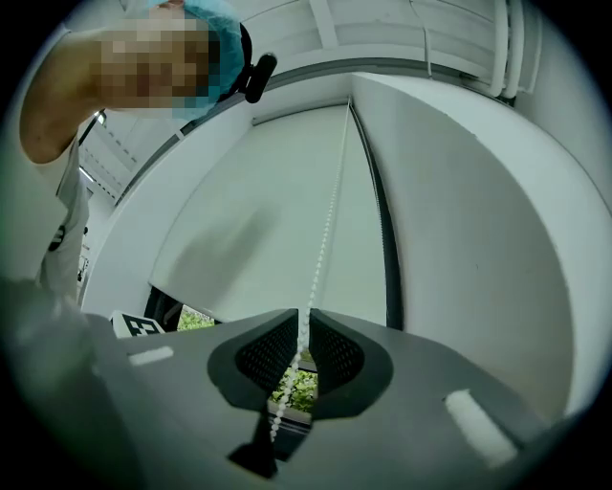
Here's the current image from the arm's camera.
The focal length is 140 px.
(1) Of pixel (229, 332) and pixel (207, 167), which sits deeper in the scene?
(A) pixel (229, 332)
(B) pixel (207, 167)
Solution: B
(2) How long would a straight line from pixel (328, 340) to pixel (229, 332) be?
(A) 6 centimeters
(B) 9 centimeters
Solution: A
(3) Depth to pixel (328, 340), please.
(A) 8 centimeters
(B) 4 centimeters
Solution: A
